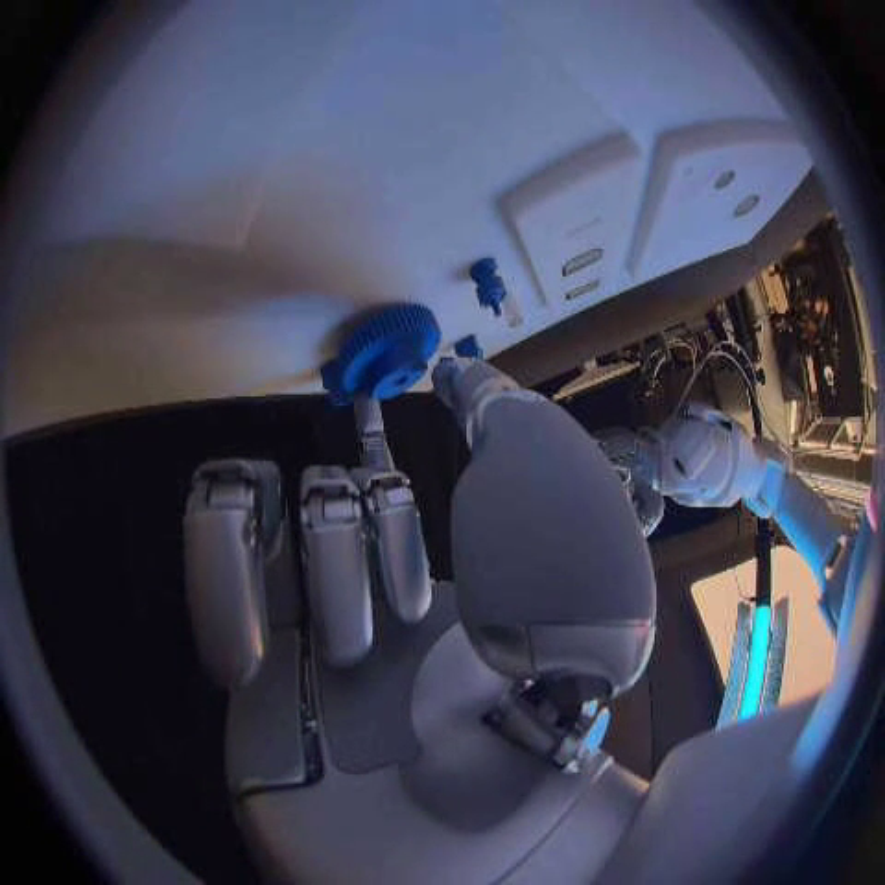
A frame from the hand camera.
What does the blue gear @ (388, 351) measure across? Measure in inches.
1.6in
What is the longest dimension of the blue gear @ (388, 351)? Measure in inches.
2.8in
